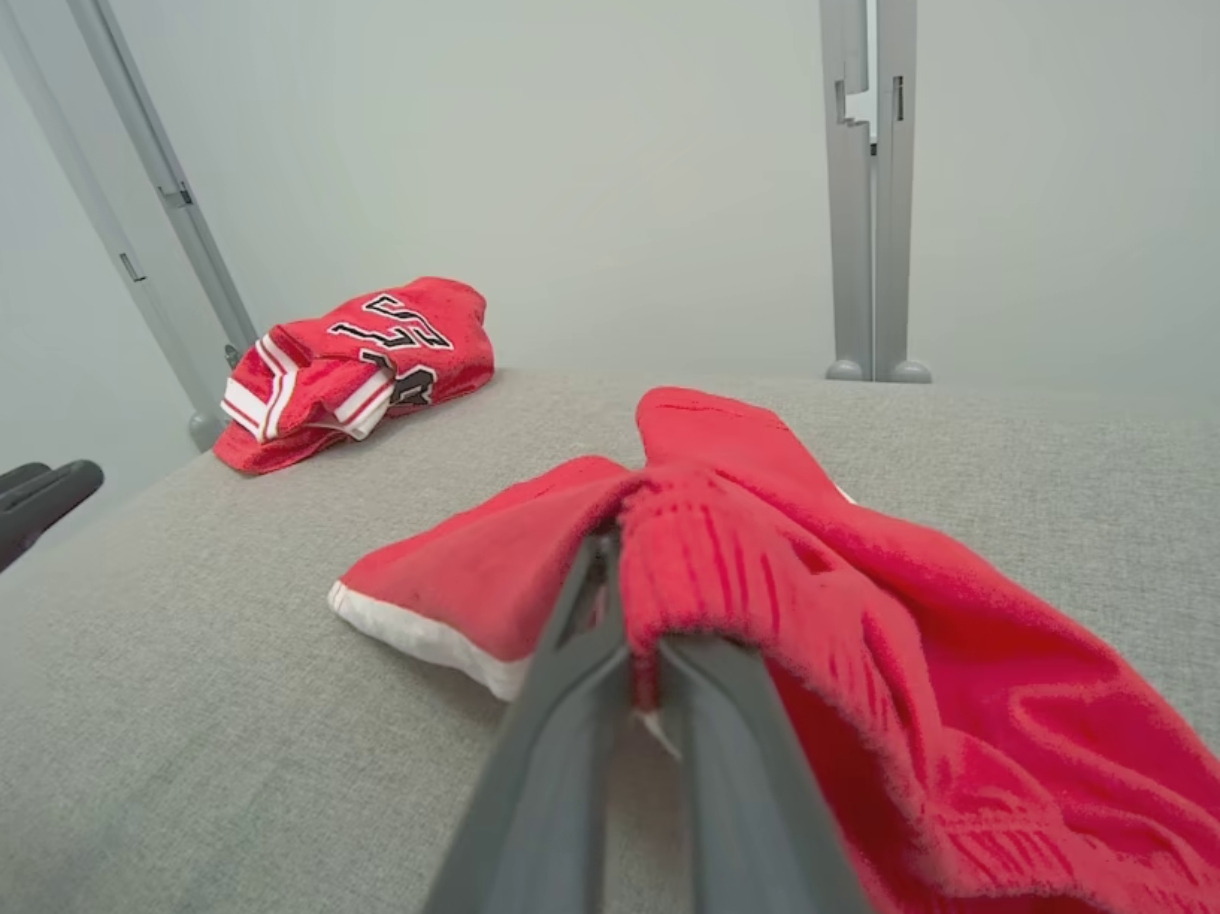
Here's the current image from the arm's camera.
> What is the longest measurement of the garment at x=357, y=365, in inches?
The span of the garment at x=357, y=365 along its longest direction is 8 in.
